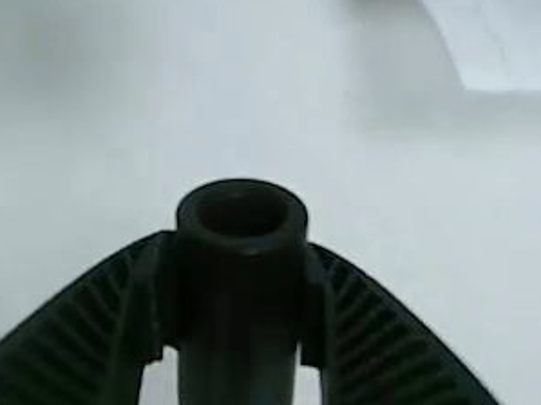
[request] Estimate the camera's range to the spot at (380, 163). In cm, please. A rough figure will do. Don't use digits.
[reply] Twenty centimetres.
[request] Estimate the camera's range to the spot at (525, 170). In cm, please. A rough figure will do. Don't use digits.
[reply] Twenty centimetres.
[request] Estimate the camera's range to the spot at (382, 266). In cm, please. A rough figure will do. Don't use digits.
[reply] Twenty-one centimetres.
